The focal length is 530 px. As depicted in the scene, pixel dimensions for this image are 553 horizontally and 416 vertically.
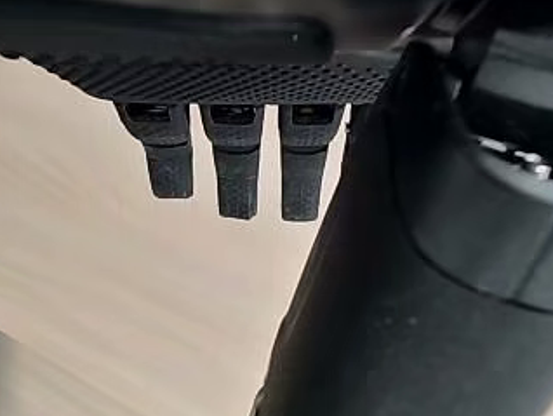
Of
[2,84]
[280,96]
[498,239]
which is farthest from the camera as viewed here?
[2,84]

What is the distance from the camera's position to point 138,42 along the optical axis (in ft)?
0.203

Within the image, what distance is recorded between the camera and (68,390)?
2.205 feet

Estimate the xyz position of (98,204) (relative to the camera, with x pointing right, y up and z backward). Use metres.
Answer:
(-0.198, 0.004, -0.584)

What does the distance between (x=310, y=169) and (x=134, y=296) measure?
0.463 metres

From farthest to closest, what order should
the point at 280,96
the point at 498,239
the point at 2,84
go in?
1. the point at 2,84
2. the point at 280,96
3. the point at 498,239

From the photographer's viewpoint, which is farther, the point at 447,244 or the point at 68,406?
the point at 68,406

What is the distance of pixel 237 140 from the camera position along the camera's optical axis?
0.150 m

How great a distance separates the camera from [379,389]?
0.206 ft

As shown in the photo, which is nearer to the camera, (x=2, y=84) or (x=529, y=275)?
(x=529, y=275)

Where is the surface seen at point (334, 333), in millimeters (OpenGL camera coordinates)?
(7, -15, -64)

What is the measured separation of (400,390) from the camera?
0.204 ft

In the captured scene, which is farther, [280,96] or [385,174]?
[280,96]

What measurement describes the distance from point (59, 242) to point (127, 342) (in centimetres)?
14.8

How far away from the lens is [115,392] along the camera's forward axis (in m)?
0.624

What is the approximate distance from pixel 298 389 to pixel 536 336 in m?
0.030

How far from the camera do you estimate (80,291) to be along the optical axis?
0.627 m

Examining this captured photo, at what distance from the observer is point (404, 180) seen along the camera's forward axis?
55mm

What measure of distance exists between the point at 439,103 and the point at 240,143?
104 mm

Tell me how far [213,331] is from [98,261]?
0.170m

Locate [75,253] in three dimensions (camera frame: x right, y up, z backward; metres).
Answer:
(-0.236, -0.053, -0.620)

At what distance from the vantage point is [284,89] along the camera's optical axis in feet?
0.310

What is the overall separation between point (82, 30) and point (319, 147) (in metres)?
0.091
